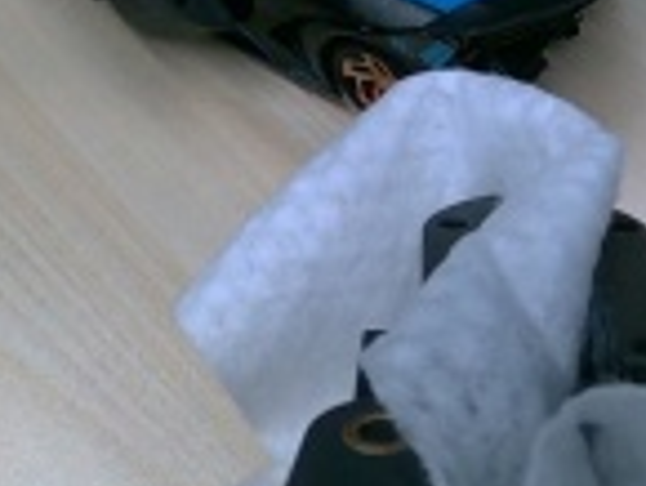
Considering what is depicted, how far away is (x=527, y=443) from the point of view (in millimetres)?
78

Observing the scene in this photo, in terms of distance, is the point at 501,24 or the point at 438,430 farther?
the point at 501,24

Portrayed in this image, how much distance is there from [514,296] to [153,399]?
0.299ft

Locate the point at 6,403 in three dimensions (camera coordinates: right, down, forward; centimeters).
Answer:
(-5.2, 2.6, 16.9)

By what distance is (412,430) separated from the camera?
0.075 m

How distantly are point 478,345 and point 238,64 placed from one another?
12.8 cm

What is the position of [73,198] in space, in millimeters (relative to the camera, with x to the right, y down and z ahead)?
(-46, -9, 188)

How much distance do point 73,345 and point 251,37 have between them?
0.217ft

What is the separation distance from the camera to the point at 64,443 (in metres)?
0.163

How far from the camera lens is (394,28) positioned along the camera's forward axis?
162 millimetres

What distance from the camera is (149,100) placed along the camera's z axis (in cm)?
19.7

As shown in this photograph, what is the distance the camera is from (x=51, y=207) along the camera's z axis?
0.188 m

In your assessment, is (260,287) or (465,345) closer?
(465,345)

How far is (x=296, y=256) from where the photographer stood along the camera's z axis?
105 mm

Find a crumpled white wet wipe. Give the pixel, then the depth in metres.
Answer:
[470,251], 0.092 metres

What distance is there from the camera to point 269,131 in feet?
0.619

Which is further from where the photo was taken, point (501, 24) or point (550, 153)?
point (501, 24)

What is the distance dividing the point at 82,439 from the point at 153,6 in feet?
0.257
